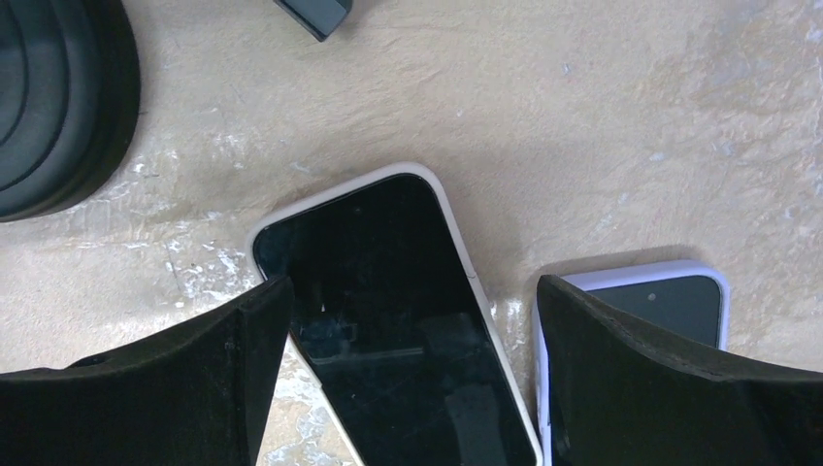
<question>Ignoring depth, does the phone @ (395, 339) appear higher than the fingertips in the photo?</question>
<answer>no</answer>
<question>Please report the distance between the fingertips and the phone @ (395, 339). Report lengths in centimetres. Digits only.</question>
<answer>2.8</answer>
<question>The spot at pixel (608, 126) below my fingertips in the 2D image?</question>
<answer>no</answer>
